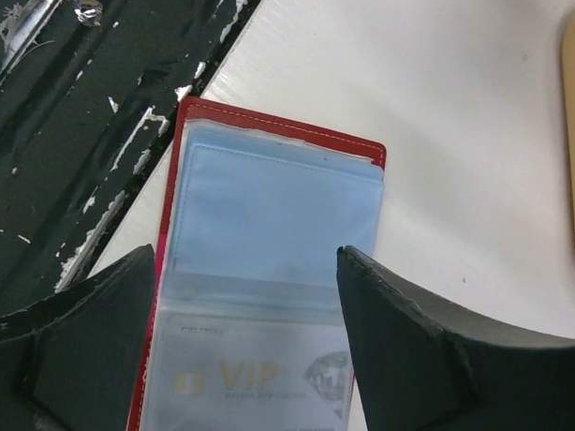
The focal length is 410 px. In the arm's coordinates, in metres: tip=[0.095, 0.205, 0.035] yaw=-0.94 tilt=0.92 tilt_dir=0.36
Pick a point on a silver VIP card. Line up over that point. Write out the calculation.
Silver VIP card: pixel (246, 375)
Spot straight below the gripper: (224, 246)
Error right in the picture: about 0.008 m
Error up in the picture: about -0.055 m
Picture right, in the arm's axes = (cos(yaw), sin(yaw)) = (cos(-0.94), sin(-0.94)) = (0.590, -0.808)
Picture up, in the arm's axes = (-sin(yaw), cos(yaw)) = (0.808, 0.590)
Move = error right * picture right + error up * picture up = 0.008 * (0.590, -0.808) + (-0.055) * (0.808, 0.590) = (-0.040, -0.039) m
New position = tip + move = (0.095, 0.205) + (-0.040, -0.039) = (0.055, 0.166) m
Length of the move = sqrt((-0.040)^2 + (-0.039)^2) = 0.056 m
Lined up already (within 0.02 m)? 0.056 >= 0.02, so no
